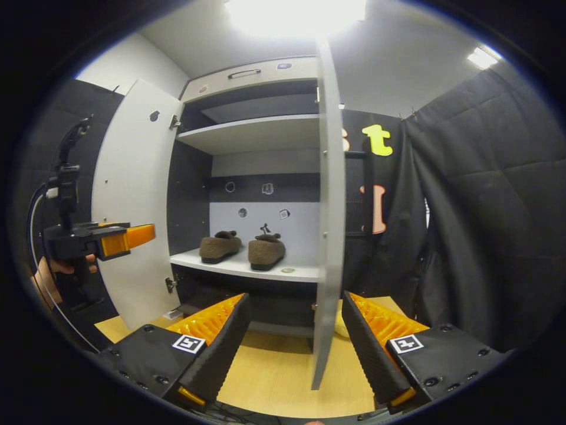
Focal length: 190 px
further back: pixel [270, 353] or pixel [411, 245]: pixel [411, 245]
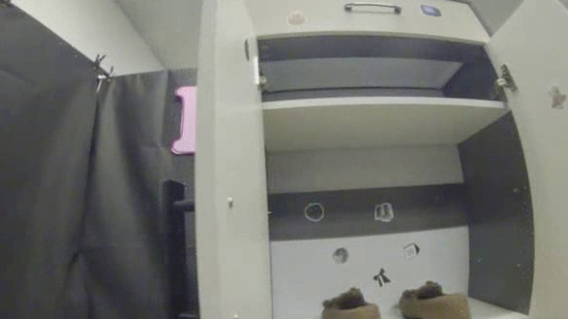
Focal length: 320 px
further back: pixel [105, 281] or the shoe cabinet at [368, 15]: pixel [105, 281]
